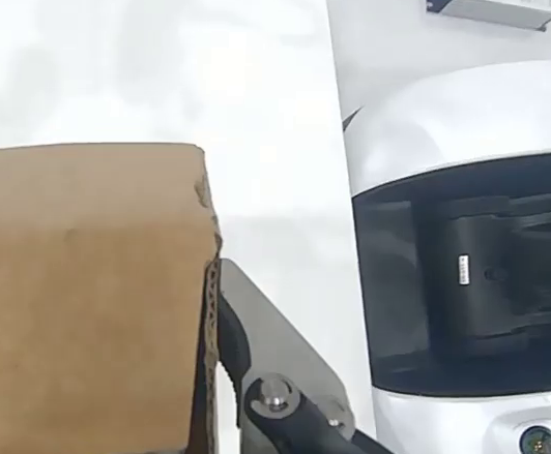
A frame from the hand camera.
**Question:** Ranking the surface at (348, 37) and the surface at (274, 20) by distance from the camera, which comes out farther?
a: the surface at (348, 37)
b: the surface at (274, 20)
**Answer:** a

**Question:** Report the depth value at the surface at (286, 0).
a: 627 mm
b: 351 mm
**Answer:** b

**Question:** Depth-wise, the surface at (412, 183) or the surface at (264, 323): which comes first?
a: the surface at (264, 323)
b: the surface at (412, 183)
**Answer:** a

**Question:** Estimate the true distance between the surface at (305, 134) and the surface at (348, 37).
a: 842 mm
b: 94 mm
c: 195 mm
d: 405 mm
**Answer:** a

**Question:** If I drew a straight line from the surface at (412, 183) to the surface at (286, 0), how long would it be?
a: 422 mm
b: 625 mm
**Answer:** a

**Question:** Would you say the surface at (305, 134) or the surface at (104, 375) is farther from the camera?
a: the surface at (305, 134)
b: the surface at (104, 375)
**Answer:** a

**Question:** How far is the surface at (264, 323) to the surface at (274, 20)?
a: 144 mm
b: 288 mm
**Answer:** b

